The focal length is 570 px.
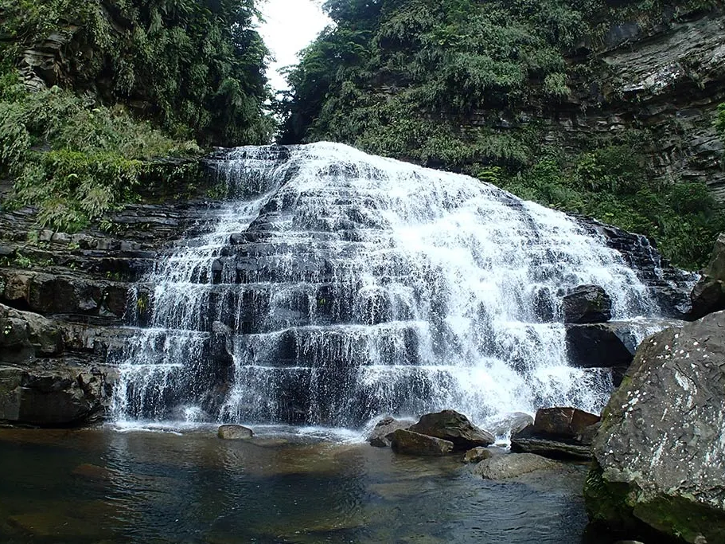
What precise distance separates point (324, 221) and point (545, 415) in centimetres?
809

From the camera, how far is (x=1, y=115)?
15379 mm

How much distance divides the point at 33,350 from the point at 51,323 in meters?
0.71

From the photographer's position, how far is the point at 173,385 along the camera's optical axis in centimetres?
1055

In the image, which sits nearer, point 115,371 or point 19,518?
point 19,518

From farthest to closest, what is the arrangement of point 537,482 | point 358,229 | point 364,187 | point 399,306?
point 364,187 → point 358,229 → point 399,306 → point 537,482

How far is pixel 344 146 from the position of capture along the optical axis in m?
20.9

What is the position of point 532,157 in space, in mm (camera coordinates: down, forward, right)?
(-4974, 24646, 7360)

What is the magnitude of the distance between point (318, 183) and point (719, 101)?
1708cm

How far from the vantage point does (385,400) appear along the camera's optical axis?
10038 millimetres

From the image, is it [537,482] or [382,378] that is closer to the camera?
[537,482]

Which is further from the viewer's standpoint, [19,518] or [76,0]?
[76,0]

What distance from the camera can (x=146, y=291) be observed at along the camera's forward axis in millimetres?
12196

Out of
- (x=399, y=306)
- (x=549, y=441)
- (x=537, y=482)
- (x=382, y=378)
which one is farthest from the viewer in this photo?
(x=399, y=306)

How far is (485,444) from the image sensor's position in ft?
27.0

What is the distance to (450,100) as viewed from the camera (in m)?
25.5

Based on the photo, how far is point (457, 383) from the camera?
10.4m

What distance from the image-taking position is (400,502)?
5.76 m

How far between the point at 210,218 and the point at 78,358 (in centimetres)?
615

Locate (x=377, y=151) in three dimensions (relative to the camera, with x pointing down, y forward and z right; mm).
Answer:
(-5258, 24873, 664)

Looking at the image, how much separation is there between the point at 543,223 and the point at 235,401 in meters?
10.6

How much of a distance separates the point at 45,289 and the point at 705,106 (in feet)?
79.6

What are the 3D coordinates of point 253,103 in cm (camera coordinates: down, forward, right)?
(-750, 2530, -485)
